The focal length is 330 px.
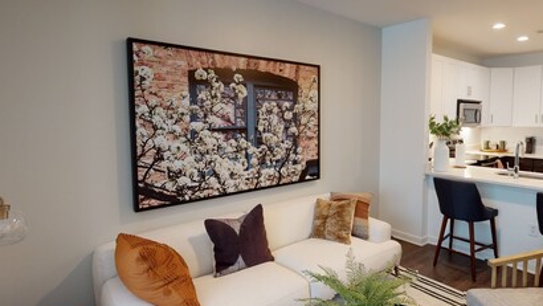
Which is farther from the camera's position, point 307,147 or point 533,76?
point 533,76

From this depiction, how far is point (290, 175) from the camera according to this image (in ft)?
10.5

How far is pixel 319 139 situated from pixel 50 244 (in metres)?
2.30

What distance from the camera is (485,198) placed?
130 inches

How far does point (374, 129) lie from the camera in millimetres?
3961

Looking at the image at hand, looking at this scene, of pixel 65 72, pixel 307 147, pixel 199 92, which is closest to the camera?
pixel 65 72

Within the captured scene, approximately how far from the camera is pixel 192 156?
259cm

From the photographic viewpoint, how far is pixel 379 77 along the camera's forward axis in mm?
3963

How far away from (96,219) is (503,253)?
3.63 metres

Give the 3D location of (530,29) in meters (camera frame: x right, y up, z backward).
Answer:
(3.20, 1.52, -3.75)

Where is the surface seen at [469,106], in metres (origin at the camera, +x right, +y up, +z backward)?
(3.01, 0.70, -4.75)

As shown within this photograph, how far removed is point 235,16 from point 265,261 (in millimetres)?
1979

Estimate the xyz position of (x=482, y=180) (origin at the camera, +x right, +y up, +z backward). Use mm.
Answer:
(2067, -271, -3074)

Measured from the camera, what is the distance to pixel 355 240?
9.61 ft

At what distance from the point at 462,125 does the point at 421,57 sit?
5.95 ft

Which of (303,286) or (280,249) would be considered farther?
(280,249)

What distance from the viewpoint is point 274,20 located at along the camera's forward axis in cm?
301

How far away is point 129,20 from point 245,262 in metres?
1.87

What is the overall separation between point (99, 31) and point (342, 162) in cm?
254

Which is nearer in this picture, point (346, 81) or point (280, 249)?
point (280, 249)

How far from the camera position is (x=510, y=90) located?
16.9 ft

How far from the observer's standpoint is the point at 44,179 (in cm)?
215

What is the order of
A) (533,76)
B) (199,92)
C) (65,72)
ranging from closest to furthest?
(65,72)
(199,92)
(533,76)
